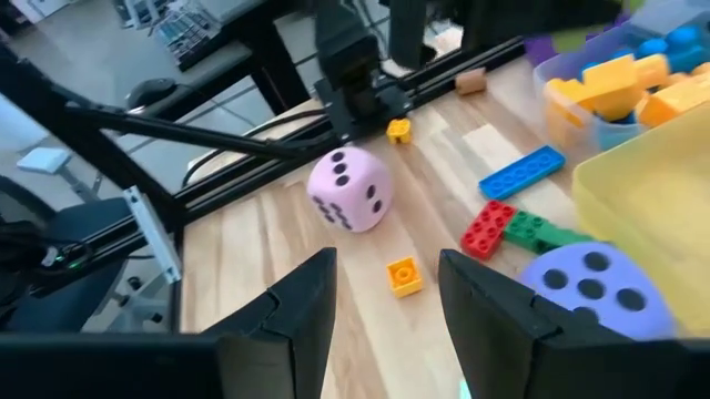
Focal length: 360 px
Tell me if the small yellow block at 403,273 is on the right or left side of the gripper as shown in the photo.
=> right
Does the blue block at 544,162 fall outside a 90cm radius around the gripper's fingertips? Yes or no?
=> no
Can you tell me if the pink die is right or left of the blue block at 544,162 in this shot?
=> left
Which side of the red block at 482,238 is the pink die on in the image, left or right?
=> left
